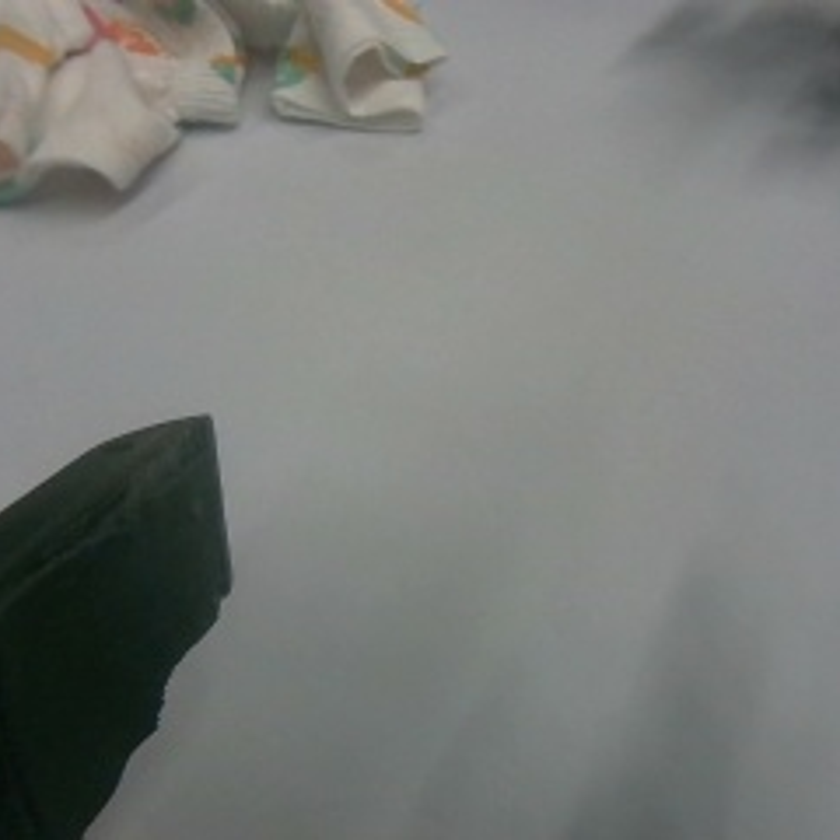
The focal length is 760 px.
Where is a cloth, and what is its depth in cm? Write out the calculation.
Position in the image: (355, 61)
Opposite edges: (280, 57), (427, 68)
Size in the image = √((427 - 280)² + (68 - 57)²) = 147 px
Actual size ≈ 5.2 cm
Distance = focal length × actual size / size in the image = 760 × 5.2 / 147 = 26.9 cm
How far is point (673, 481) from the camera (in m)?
0.18
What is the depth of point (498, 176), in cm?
25.9
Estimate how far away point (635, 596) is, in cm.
16.3
